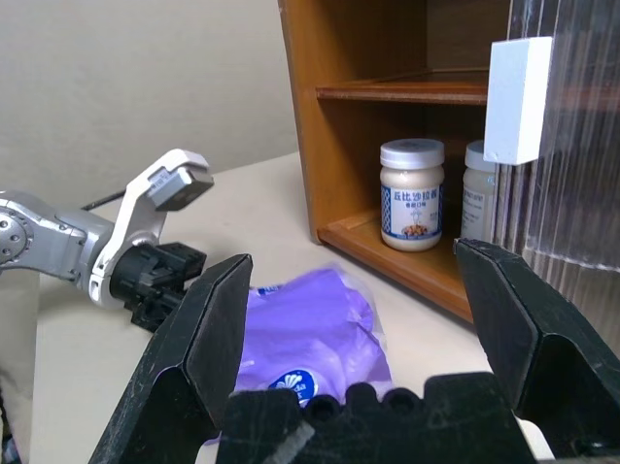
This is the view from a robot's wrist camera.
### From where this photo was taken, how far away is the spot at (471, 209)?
roughly 31.7cm

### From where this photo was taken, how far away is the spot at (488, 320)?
roughly 8.8cm

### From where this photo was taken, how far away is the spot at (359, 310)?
roughly 20.9cm

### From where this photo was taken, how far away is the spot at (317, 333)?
roughly 20.0cm

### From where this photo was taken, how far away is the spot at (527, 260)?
roughly 22.6cm

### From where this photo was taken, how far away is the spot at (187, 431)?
roughly 7.1cm

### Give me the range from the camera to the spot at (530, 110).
roughly 18.5cm

